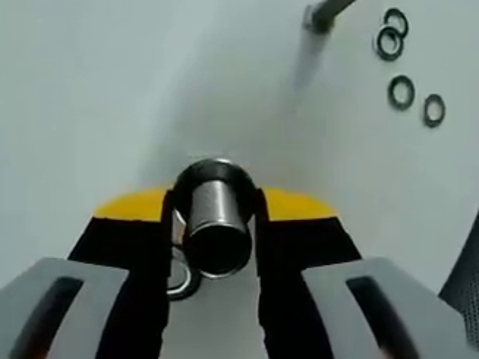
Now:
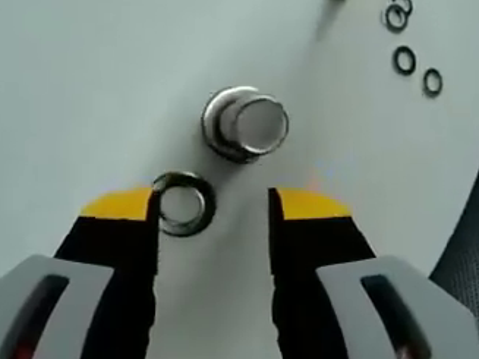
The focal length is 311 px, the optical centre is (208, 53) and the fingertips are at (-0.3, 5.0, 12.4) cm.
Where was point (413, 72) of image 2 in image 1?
[412, 103]
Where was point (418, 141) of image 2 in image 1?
[419, 176]
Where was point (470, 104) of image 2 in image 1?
[475, 127]
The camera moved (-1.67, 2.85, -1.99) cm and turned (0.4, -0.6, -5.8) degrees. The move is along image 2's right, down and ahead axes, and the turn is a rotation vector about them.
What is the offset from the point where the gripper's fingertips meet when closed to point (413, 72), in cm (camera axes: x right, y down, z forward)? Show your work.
In image 1: (412, 103)
Lens distortion: too large to triangulate
Estimated depth: about 16.5 cm
Right of the camera: about 12.9 cm
Down from the camera: about 1.2 cm
From the fingertips = (right, down, depth) - fingertips = (12.9, 1.2, 16.5) - (-0.3, 5.0, 12.4) = (13.2, -3.8, 4.1) cm
Between the fingers? no
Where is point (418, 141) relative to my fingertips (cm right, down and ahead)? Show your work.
In image 1: (419, 176)
Lens distortion: too large to triangulate
Estimated depth: about 15.6 cm
Right of the camera: about 13.0 cm
Down from the camera: about 5.5 cm
From the fingertips = (right, down, depth) - fingertips = (13.0, 5.5, 15.6) - (-0.3, 5.0, 12.4) = (13.3, 0.5, 3.2) cm
Between the fingers? no
